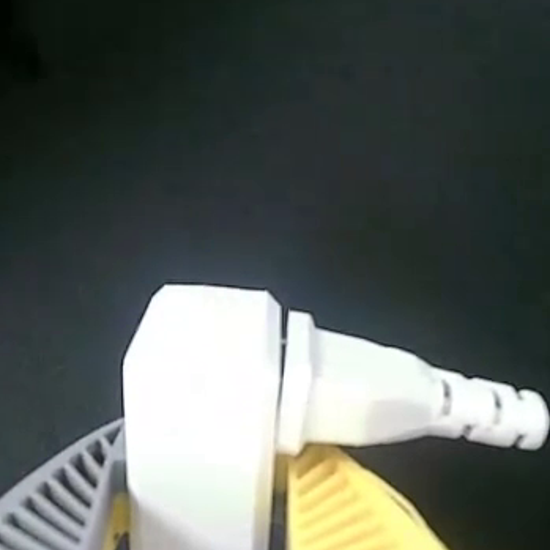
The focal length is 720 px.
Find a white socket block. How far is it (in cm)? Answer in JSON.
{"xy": [202, 363], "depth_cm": 9.4}
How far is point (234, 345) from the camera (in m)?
0.096
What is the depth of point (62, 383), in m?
0.195
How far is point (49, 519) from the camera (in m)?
0.097
